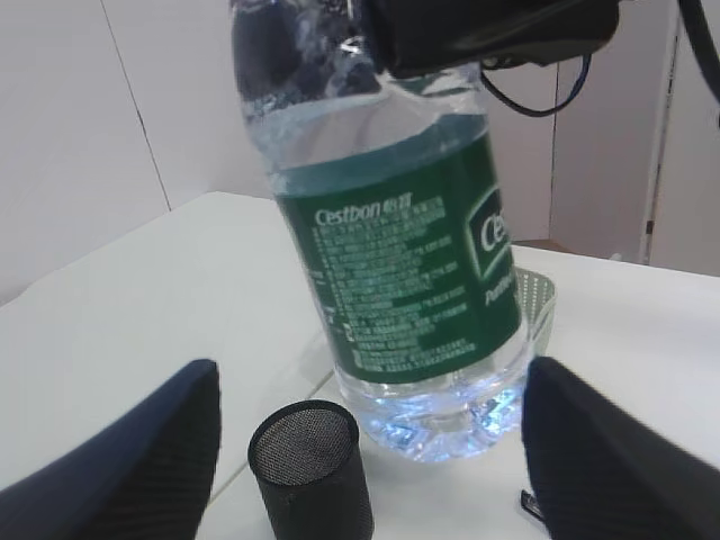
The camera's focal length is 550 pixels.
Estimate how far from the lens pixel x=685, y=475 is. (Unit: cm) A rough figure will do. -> 7 centimetres
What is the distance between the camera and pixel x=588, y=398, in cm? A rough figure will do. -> 10 centimetres
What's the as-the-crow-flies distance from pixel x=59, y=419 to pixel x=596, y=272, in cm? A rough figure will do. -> 68 centimetres
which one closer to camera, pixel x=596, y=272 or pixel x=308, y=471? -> pixel x=308, y=471
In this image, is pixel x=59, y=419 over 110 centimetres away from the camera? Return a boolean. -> false
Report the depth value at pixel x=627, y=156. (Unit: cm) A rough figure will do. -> 164 centimetres
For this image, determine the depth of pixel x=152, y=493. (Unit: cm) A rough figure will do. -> 9 centimetres
